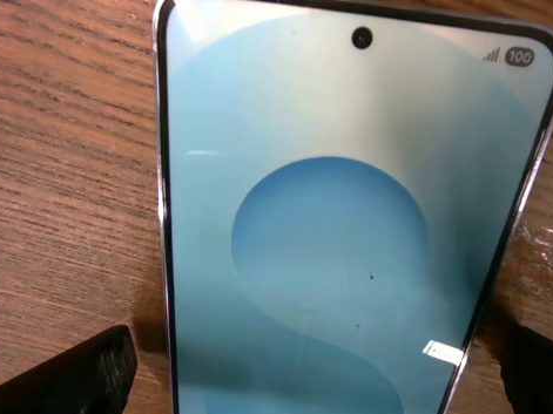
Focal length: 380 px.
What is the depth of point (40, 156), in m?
0.082
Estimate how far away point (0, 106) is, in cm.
7.8
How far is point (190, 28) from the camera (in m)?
0.069
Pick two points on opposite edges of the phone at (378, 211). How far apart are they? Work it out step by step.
True size ≈ 7.9 cm
Edges: (160, 211), (520, 211)
Size in the image = 520 - 160 = 360 px
